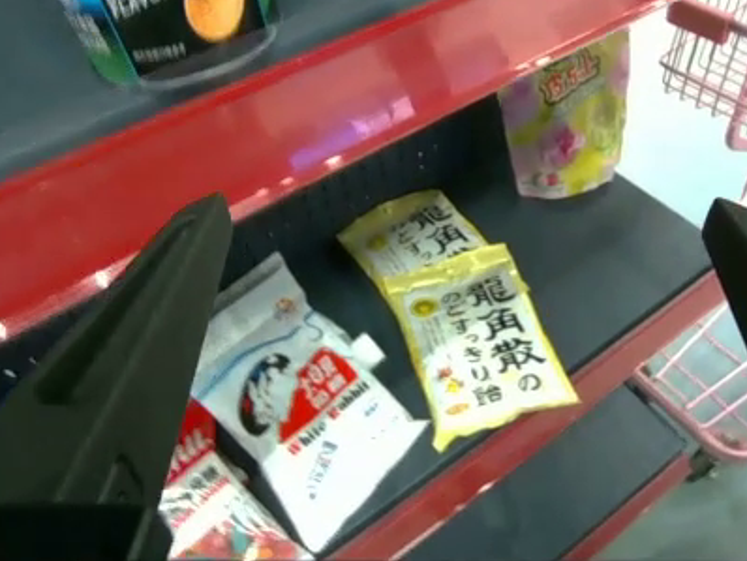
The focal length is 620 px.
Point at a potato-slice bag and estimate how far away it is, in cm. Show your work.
Pixel: (487, 364)
Opposite edges: (413, 365), (537, 321)
Span in pixels = sqrt((537 - 413)^2 + (365 - 321)^2) = 132 px
Real span: about 12.6 cm
Depth = focal length * real span / span in pixels = 620 * 12.6 / 132 = 59.2 cm
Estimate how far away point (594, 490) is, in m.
0.90
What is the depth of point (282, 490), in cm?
51.3
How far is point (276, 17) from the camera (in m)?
0.21
